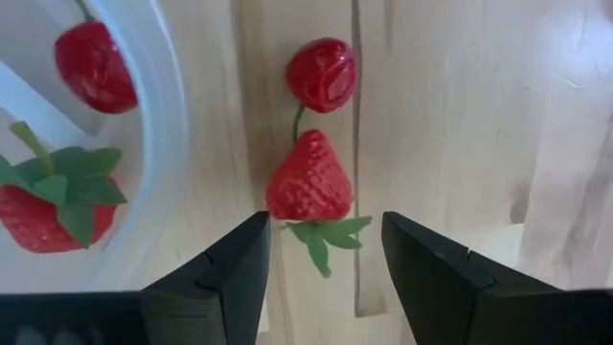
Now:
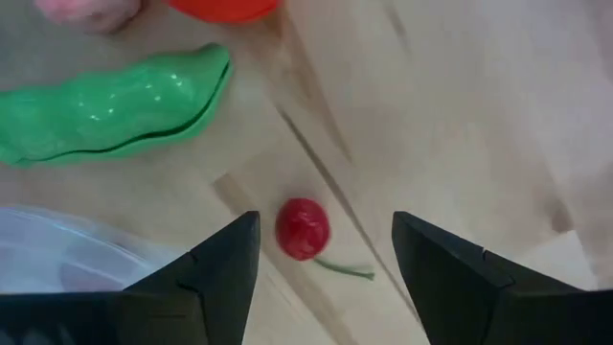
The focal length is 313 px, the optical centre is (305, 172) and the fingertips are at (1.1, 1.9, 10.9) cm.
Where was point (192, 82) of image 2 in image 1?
out of view
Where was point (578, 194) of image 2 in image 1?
[542, 194]
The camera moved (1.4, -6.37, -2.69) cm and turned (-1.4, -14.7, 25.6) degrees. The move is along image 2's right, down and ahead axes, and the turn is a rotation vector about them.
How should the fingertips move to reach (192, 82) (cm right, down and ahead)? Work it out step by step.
Same point in image 1: out of view, so can't triangulate
Depth ≈ 10.8 cm
Right of the camera = (x − centre x) × depth ÷ focal length = (192 − 305) × 10.8 ÷ 313 = -3.9 cm
Down from the camera = (y − centre y) × depth ÷ focal length = (82 − 172) × 10.8 ÷ 313 = -3.1 cm
From the fingertips = (right, down, depth) − fingertips = (-3.9, -3.1, 10.8) − (1.1, 1.9, 10.9) = (-5.0, -5.0, -0.1) cm
If I closed now, would that point be between the fingertips? no
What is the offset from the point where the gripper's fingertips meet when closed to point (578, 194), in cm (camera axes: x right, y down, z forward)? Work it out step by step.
Same point in image 1: (542, 194)
Lens distortion: small
With the camera's turn undone = (542, 194) rotated by (1.4, 14.7, -25.6) degrees = (680, 36)
Disparity in y = 36 − 194 = -158 px
Pixels from centre = 36 − 172 = -136 px
Depth = (focal length × move down − pixels from centre × move ahead) ÷ disparity = (313 × (-6.37) − (-136) × (-2.69)) ÷ (-158) = (-1993.81 − 365.84) ÷ (-158) = -2359.65 ÷ (-158) = 14.9 cm
Right of the camera ≈ 13.2 cm
Down from the camera ≈ 1.0 cm
From the fingertips = (right, down, depth) − fingertips = (13.2, 1.0, 14.9) − (1.1, 1.9, 10.9) = (12.1, -0.9, 4.0) cm
If I closed now, would that point be between the fingertips? no
